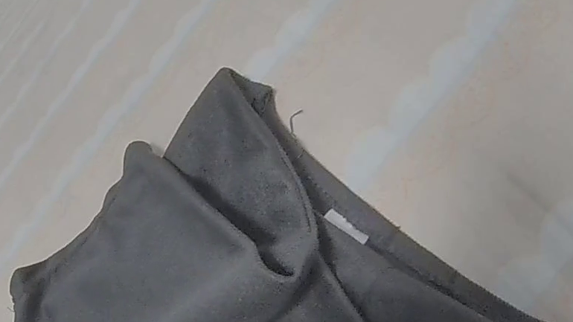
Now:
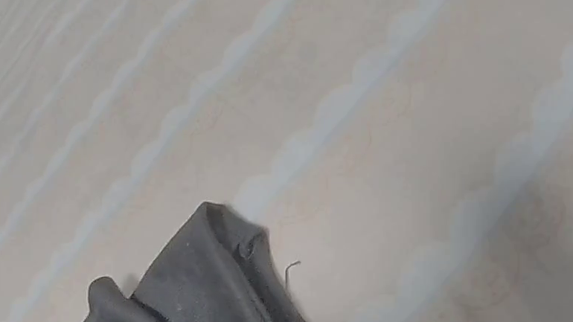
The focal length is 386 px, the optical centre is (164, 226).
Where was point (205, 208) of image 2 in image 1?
[225, 71]
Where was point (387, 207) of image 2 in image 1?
[375, 57]
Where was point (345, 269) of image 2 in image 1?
[342, 109]
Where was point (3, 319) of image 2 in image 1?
[27, 218]
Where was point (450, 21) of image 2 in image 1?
out of view
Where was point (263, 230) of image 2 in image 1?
[271, 89]
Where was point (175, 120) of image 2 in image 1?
[189, 20]
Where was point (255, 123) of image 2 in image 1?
[259, 11]
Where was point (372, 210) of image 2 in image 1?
[362, 61]
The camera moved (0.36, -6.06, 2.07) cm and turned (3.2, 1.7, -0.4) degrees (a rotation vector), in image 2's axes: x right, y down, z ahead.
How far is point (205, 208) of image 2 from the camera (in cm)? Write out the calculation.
Match in image 1: (225, 71)
Lens distortion: too large to triangulate
Depth by eye: about 18.3 cm
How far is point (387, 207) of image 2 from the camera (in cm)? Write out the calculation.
Match in image 1: (375, 57)
Lens distortion: too large to triangulate
Depth by eye: about 14.2 cm
